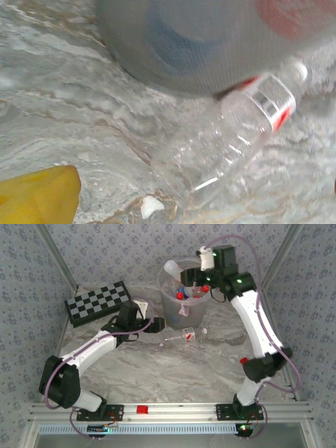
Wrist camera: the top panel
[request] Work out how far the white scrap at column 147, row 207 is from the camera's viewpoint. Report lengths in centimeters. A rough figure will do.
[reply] 24 cm
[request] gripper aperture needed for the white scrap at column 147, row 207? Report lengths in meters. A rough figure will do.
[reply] 0.02 m
